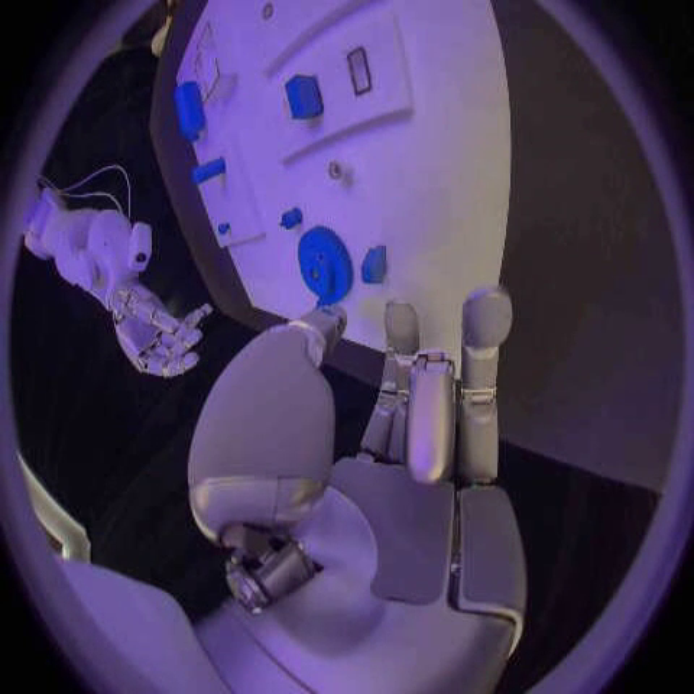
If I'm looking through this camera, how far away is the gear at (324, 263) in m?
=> 0.160 m
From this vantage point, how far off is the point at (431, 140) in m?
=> 0.081 m
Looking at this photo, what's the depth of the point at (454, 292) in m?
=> 0.125 m
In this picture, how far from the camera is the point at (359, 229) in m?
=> 0.140 m
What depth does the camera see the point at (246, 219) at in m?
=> 0.195 m
